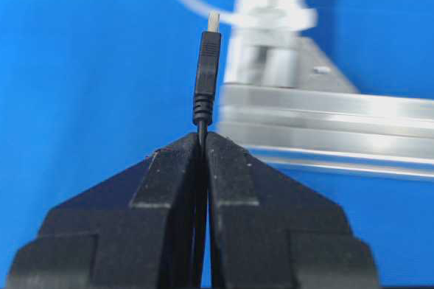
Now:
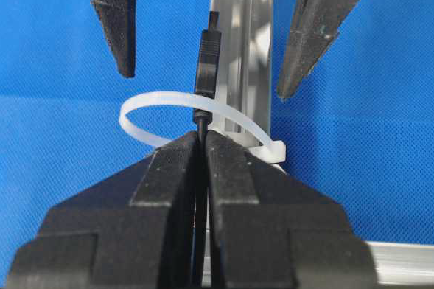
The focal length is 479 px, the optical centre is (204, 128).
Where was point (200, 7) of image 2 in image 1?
out of view
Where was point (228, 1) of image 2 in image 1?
out of view
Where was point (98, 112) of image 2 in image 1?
[144, 5]
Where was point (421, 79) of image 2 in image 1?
out of view
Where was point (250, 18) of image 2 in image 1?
out of view
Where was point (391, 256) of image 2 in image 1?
[398, 108]
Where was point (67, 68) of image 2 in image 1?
out of view
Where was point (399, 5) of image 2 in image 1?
out of view
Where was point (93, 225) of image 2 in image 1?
on the gripper
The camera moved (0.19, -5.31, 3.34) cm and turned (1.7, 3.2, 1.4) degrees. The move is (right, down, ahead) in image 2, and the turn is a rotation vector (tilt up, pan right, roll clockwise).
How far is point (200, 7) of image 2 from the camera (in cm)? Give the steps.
Match in image 1: out of view, so can't triangulate
Depth by eye ≈ 26.3 cm
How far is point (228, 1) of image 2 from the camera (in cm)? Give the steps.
Match in image 1: out of view, so can't triangulate
Depth by eye ≈ 23.2 cm
